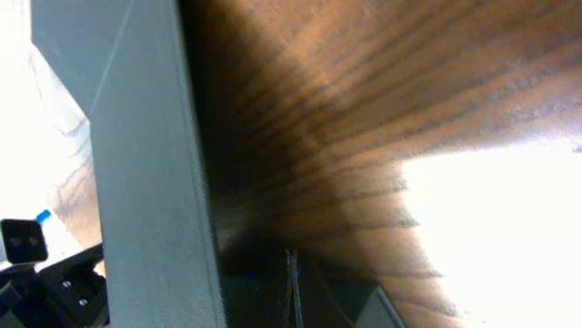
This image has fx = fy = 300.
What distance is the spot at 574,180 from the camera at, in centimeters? 7.1
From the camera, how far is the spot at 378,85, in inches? 3.5
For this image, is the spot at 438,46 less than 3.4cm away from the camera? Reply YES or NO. NO
